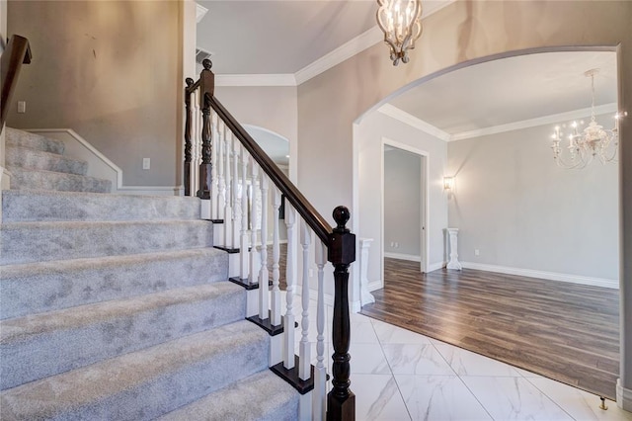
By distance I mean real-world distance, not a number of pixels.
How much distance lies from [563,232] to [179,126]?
20.1 feet

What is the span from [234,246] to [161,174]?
1773mm

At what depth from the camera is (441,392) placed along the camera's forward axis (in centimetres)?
184

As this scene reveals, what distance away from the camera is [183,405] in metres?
1.15

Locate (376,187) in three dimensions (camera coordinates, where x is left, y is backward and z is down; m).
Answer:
(-0.96, -4.41, -0.37)

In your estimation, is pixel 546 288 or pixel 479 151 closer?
pixel 546 288

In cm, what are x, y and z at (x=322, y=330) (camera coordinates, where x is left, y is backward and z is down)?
(-3, -127, 54)

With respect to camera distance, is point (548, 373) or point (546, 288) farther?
point (546, 288)

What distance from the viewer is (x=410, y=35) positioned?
1.99 meters

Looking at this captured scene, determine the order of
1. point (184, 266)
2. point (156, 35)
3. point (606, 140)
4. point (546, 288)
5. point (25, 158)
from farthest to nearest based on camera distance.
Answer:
point (546, 288) > point (606, 140) > point (156, 35) > point (25, 158) > point (184, 266)

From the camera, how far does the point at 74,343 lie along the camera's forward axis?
1.08 m

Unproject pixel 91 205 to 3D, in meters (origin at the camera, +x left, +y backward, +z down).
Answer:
(1.34, -1.66, -0.03)

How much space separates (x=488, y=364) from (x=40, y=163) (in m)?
3.78

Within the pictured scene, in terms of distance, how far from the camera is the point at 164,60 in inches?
116

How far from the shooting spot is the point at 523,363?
2.20 meters

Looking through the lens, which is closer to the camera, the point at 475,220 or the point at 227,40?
the point at 227,40

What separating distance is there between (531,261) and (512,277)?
472 millimetres

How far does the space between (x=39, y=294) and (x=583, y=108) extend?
6.75 meters

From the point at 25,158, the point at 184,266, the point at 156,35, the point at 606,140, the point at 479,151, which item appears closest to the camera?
the point at 184,266

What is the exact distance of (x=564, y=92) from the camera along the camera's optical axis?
3.92 metres

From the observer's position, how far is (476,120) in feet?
16.7

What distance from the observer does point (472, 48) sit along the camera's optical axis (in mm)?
2221

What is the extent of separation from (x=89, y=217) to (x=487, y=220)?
618 centimetres
